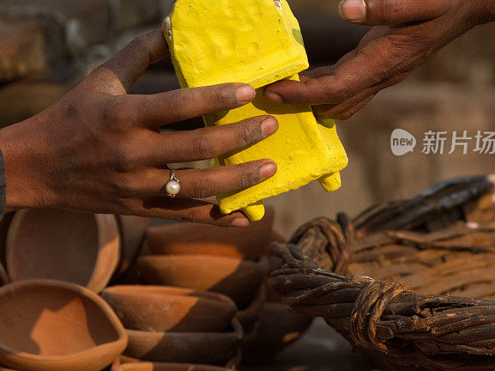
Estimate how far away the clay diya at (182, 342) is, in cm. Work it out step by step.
Endpoints: (123, 352), (241, 341)
Actual size ~ 9.2 cm
Size in pixels = sqrt((241 - 123)**2 + (352 - 341)**2) = 119 px
Focal length ~ 3560 px
Distance from the camera = focal length * actual size / size in pixels = 3560 * 9.2 / 119 = 275.2 cm
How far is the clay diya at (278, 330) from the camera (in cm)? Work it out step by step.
Endpoints: (280, 303), (251, 366)
Actual size ~ 5.5 cm
Size in pixels = sqrt((280 - 251)**2 + (366 - 303)**2) = 69 px
Distance from the camera = focal length * actual size / size in pixels = 3560 * 5.5 / 69 = 283.8 cm
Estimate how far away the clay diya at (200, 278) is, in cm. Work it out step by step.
Endpoints: (135, 264), (260, 287)
Actual size ~ 10.0 cm
Size in pixels = sqrt((260 - 135)**2 + (287 - 264)**2) = 127 px
Distance from the camera = focal length * actual size / size in pixels = 3560 * 10.0 / 127 = 280.3 cm
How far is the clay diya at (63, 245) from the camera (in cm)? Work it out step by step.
Endpoints: (5, 250), (121, 251)
Actual size ~ 9.2 cm
Size in pixels = sqrt((121 - 5)**2 + (251 - 250)**2) = 116 px
Distance from the camera = focal length * actual size / size in pixels = 3560 * 9.2 / 116 = 282.3 cm
